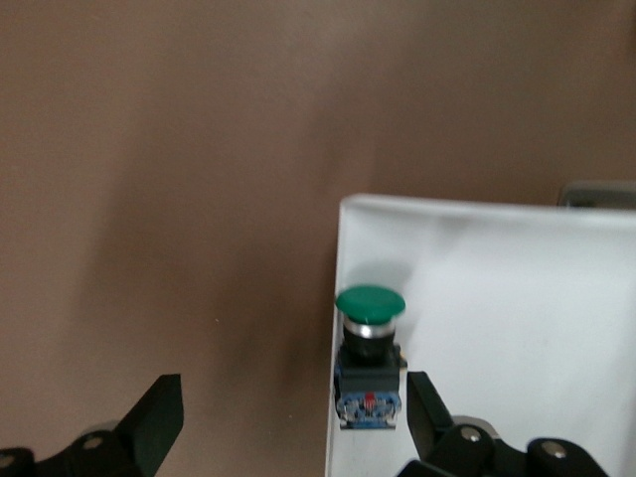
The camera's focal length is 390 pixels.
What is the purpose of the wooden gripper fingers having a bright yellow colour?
The gripper fingers are black rather than bright yellow, and they do not appear to be wooden.
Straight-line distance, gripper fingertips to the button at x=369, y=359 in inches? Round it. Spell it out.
Three inches
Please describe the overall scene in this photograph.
The photograph looks onto a plain brown surface with a white, tray-like object at the lower right. A push button with a green cap rests on the white object near its left edge. Two black gripper fingers are visible along the bottom of the view, and part of a greyish object appears at the right edge.
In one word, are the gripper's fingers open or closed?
Open
